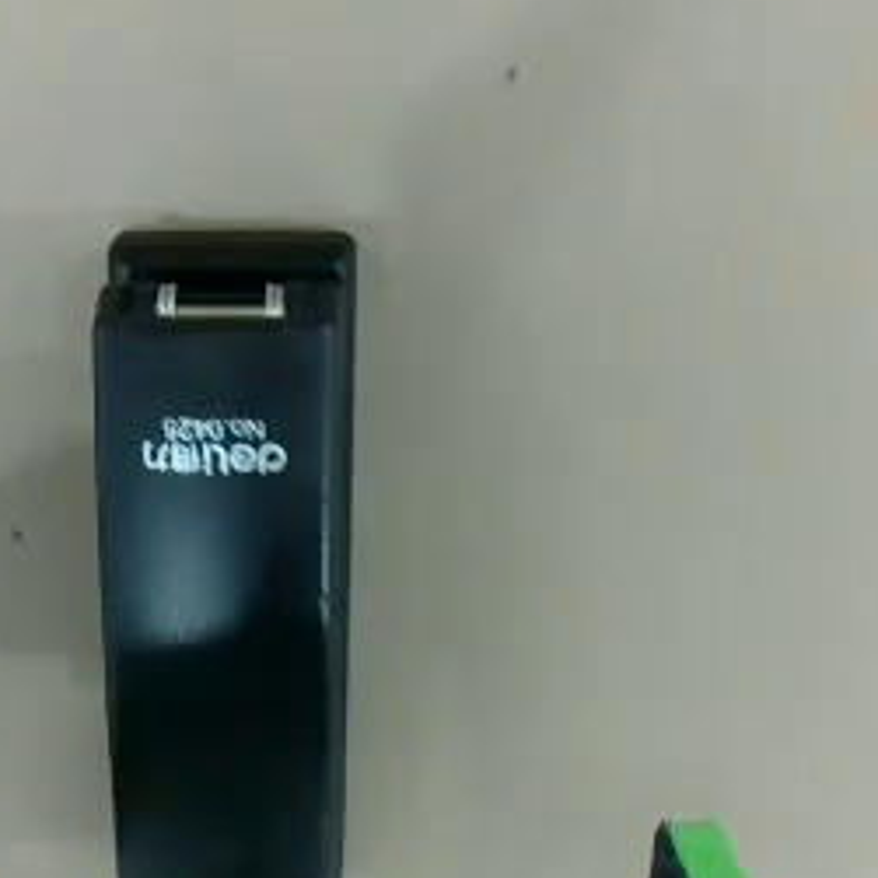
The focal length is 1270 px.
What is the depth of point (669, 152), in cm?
16.0
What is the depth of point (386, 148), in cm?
16.1
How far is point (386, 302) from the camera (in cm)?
17.1
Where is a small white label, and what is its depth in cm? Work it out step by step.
Pixel: (194, 442)
Edges: (145, 445), (281, 445)
Size in pixels = 281 - 145 = 136 px
Real size ≈ 1.5 cm
Distance from the camera = focal length * real size / size in pixels = 1270 * 1.5 / 136 = 14.0 cm
